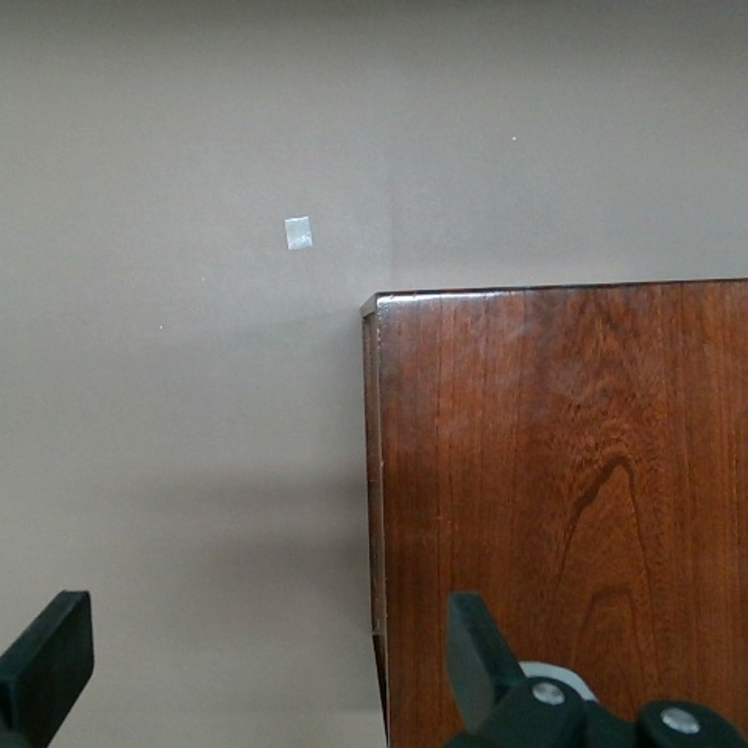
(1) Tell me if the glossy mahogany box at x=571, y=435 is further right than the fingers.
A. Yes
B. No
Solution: A. Yes
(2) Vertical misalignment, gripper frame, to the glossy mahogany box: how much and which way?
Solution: 0.6 cm up
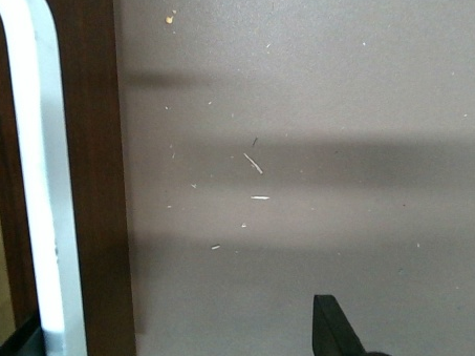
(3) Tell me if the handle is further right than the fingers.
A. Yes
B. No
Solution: B. No
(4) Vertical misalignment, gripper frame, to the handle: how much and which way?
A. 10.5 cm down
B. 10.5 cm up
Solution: B. 10.5 cm up
